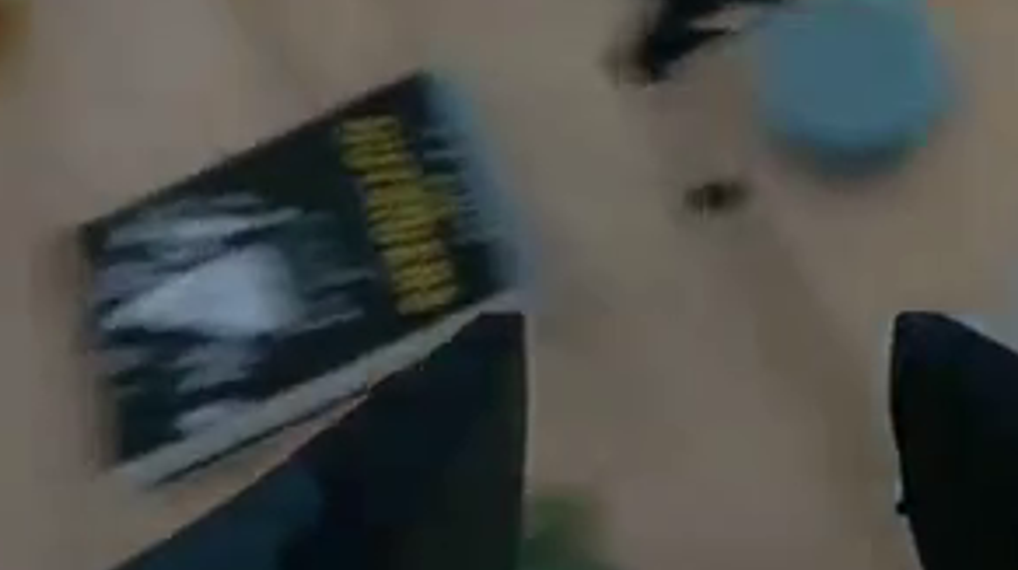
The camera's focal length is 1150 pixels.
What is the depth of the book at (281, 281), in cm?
56.4
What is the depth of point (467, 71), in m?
0.634
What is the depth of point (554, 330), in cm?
56.5
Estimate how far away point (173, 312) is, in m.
0.569
